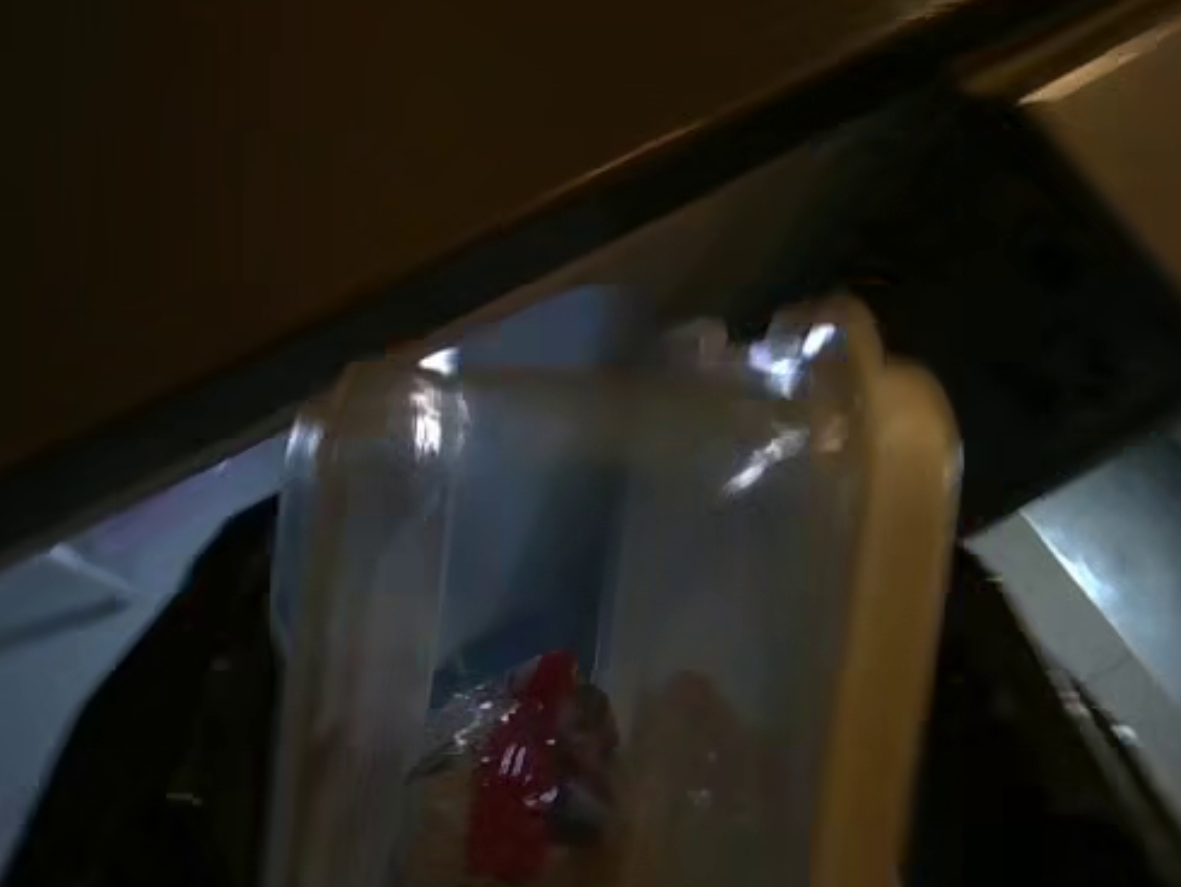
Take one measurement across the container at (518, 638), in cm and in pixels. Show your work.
Real span ≈ 4.8 cm
Edges: (292, 638), (933, 638)
Span in the image = 933 - 292 = 641 px
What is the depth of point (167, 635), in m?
0.08
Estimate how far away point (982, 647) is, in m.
0.07
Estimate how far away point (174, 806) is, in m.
0.07
